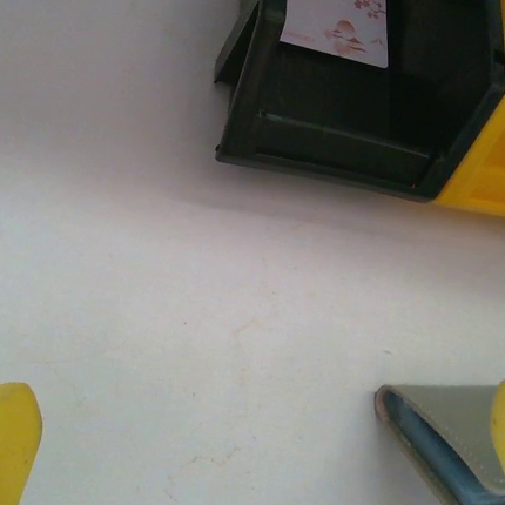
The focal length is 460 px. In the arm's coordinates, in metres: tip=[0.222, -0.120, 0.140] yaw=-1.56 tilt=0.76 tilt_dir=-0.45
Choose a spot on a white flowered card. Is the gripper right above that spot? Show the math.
White flowered card: at (336, 5)
Where the gripper would land: (155, 369)
Gap right in the image ≈ 0.095 m
Gap up in the image ≈ 0.204 m
Image right, in the arm's axes = (cos(yaw), sin(yaw)) = (cos(-1.56), sin(-1.56)) = (0.011, -1.000)
Image up, in the arm's axes = (-sin(yaw), cos(yaw)) = (1.000, 0.011)
Move = gap right · image right + gap up · image up = 0.095 · (0.011, -1.000) + 0.204 · (1.000, 0.011) = (0.205, -0.093) m
Target = tip + move = (0.222, -0.120) + (0.205, -0.093) = (0.427, -0.213) m
Length of the move = √(0.205² + (-0.093)²) = 0.225 m
Lined up (within 0.02 m)? 0.225 ≥ 0.02, so no
